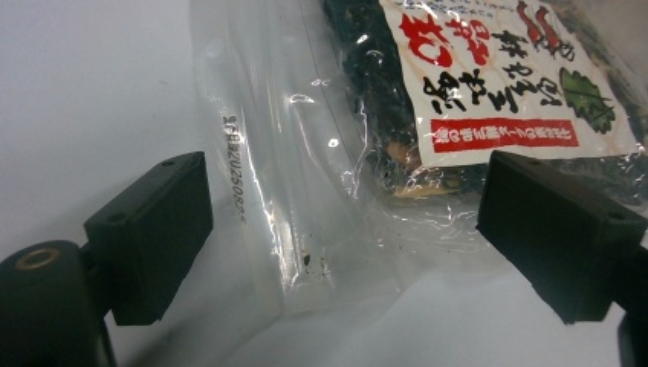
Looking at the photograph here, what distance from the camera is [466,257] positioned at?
0.443 ft

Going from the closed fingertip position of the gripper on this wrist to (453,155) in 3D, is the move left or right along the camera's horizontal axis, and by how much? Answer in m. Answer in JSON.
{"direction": "right", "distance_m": 0.045}

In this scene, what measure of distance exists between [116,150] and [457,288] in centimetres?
13.1

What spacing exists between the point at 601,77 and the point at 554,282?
15.6 cm

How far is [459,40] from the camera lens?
148 mm

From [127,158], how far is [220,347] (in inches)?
2.56

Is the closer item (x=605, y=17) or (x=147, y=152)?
(x=147, y=152)

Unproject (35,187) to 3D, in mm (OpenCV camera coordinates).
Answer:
(-82, 1, 93)

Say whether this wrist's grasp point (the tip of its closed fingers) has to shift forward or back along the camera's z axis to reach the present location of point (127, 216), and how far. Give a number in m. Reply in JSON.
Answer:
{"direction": "back", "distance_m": 0.047}

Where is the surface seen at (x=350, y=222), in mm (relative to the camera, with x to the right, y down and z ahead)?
(9, 14, 117)

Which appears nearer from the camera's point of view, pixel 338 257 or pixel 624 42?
pixel 338 257

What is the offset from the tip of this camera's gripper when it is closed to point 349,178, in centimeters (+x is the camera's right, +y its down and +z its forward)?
(0.4, 0.3, 1.0)

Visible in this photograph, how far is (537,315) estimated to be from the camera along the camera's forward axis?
138 mm

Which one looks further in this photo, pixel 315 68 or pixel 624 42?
pixel 624 42

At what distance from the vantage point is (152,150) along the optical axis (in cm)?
10.8

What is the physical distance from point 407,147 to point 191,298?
8.8cm

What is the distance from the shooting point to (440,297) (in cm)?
12.5

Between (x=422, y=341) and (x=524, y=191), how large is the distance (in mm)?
66

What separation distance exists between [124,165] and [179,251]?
0.146 feet

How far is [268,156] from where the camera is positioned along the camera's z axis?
0.118 m

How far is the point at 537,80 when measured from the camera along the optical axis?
154 mm

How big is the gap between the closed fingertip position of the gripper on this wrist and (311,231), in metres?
0.024

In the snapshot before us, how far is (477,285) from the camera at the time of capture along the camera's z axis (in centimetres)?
13.3

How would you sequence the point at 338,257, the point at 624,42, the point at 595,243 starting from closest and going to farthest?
the point at 595,243 → the point at 338,257 → the point at 624,42

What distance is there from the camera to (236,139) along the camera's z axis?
0.118m

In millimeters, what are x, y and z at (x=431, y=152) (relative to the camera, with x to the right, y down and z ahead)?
(41, -12, 125)

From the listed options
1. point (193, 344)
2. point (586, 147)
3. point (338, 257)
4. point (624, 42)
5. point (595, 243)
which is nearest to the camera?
point (595, 243)
